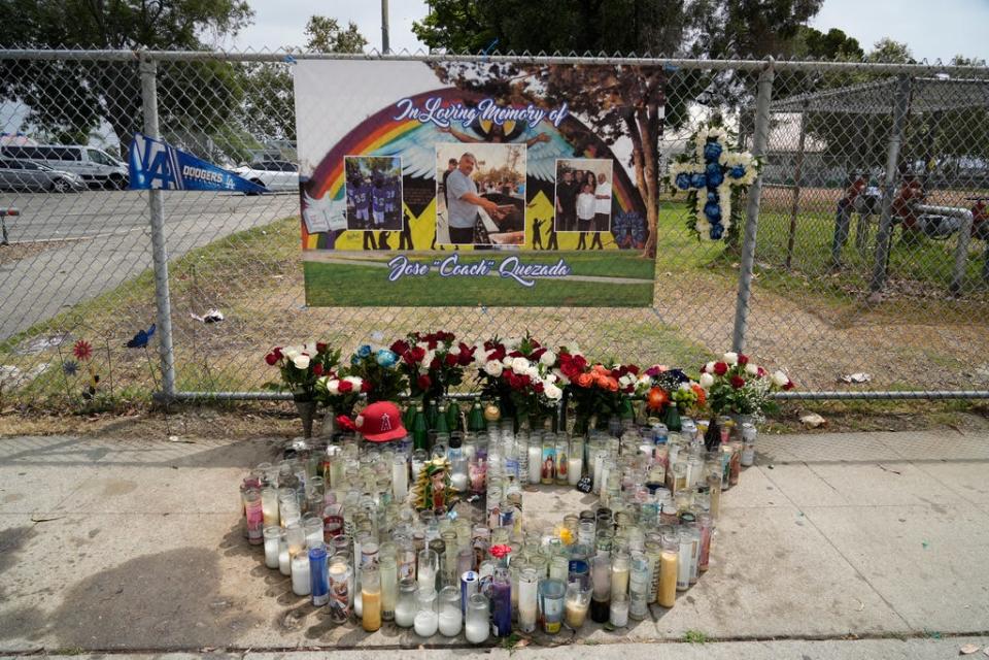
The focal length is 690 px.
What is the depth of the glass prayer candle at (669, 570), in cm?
301.0
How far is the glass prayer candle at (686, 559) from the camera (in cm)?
309.8
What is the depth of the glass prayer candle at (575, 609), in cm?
290.0
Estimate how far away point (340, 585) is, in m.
2.908
